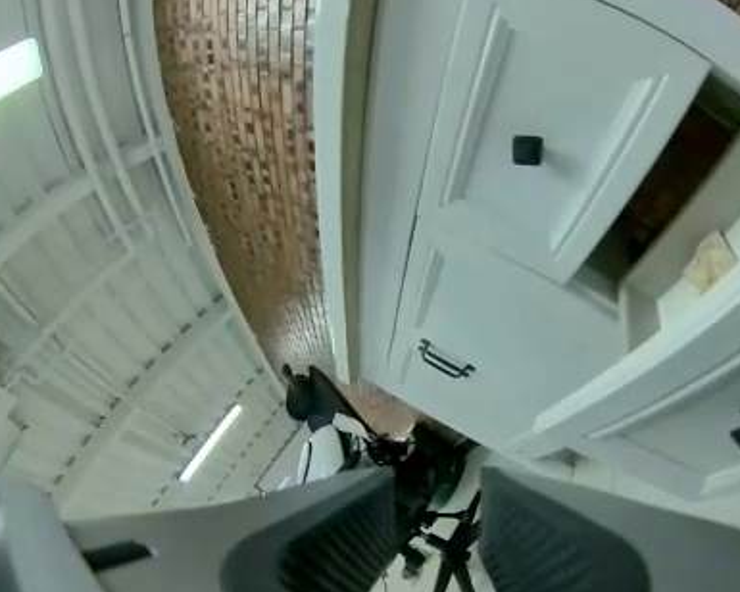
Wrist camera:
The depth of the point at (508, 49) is twenty centimetres.
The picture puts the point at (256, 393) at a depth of three hundred forty-nine centimetres.
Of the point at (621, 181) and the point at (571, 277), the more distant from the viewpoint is the point at (571, 277).
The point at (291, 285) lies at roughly one hundred sixty-three centimetres from the camera.
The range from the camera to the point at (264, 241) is one hundred forty-nine centimetres.
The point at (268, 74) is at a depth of eighty-four centimetres.
